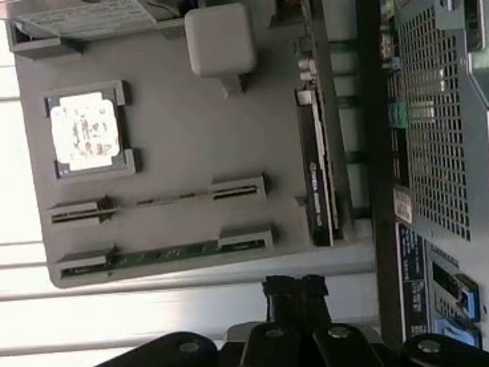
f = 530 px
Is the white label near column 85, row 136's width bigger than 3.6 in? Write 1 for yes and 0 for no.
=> 0
